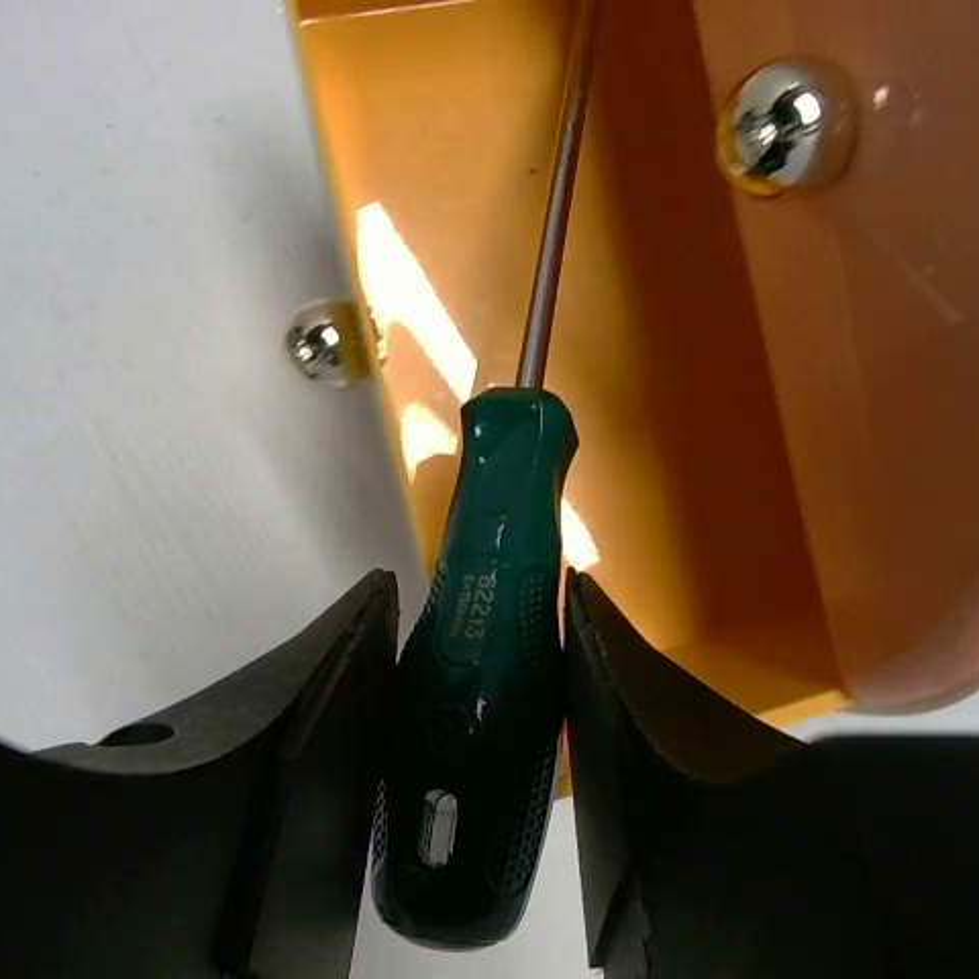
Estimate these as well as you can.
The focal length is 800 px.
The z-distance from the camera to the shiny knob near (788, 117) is 13.6 centimeters.
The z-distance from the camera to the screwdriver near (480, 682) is 12.1 centimeters.
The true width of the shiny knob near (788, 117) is 2.4 centimeters.
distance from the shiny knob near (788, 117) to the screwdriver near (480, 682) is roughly 10.8 centimeters
